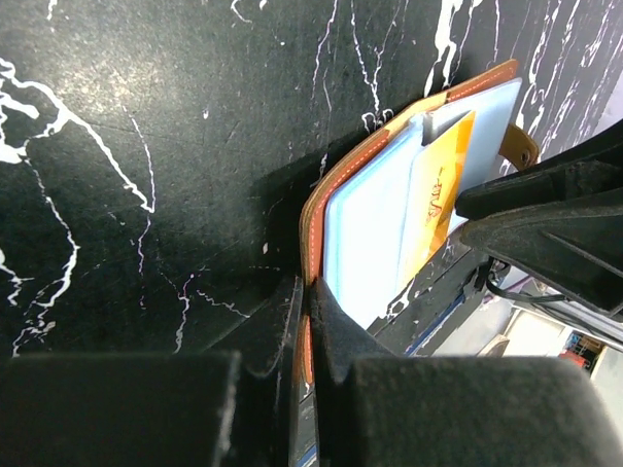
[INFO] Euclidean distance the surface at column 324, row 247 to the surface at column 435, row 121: 7.1cm
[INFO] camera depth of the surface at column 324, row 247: 13.3cm
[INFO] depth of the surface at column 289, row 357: 7.9cm
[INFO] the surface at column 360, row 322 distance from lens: 18.5cm
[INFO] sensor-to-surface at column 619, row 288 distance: 19.3cm
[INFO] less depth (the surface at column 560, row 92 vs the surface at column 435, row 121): The surface at column 435, row 121
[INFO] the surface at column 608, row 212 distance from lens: 17.4cm
